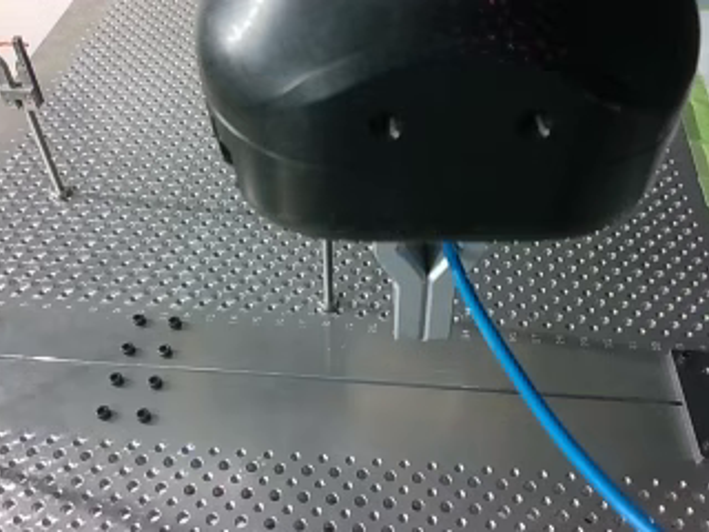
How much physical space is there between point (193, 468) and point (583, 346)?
0.329 m

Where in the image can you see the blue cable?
(526, 389)

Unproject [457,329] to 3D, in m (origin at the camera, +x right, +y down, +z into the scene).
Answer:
(0.089, 0.054, 0.576)

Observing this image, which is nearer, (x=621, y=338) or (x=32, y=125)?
(x=621, y=338)

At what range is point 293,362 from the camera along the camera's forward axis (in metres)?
0.553

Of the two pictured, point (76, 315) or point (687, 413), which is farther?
point (76, 315)

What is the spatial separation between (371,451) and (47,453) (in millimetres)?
236

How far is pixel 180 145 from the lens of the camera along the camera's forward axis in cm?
74.9

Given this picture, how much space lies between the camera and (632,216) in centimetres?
67.8

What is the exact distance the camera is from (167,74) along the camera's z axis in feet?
2.771

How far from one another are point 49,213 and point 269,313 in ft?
0.835

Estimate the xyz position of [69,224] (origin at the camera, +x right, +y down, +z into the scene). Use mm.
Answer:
(-274, -39, 661)

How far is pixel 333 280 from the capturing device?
0.576 meters

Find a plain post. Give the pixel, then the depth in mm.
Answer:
(329, 275), 570 mm

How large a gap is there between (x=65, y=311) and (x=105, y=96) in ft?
1.082

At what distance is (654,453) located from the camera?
0.497m

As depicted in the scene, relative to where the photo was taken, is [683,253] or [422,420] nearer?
[422,420]

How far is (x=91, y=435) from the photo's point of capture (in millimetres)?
504

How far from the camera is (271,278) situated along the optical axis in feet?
2.023
